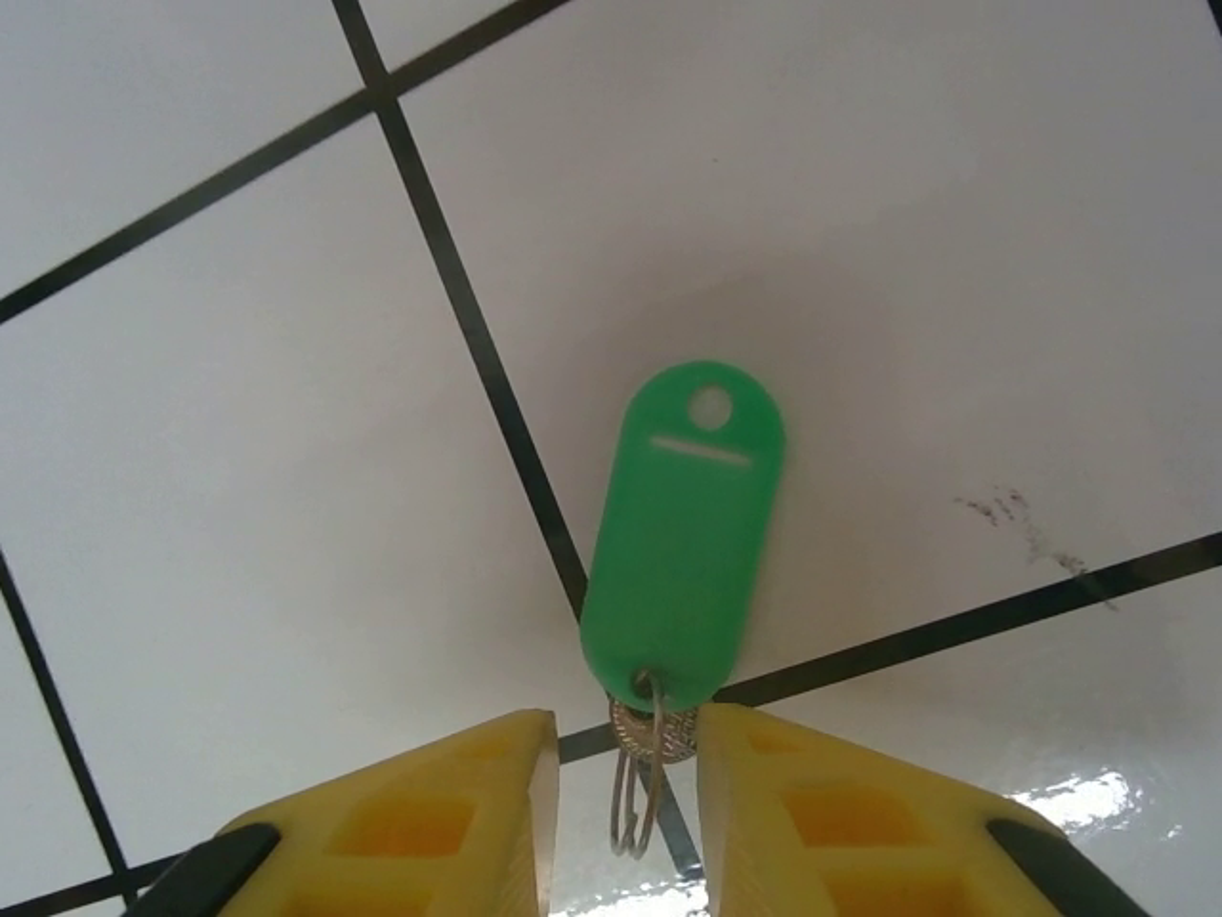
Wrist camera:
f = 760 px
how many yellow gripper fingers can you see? there are two yellow gripper fingers.
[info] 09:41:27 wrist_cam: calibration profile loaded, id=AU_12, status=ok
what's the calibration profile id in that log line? it's AU_12
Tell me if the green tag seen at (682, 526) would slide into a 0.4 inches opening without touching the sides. No.
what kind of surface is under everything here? it's a glossy, pale tiled surface with dark grout lines.
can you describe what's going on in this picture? a yellow two-fingered gripper is reaching in from the bottom of the view, with its jaws around a metal ring and what looks like a key. a green plastic key tag is attached to the ring. below it all are pale, shiny tiles with dark lines between them, plus a few dark smudges off to the right.
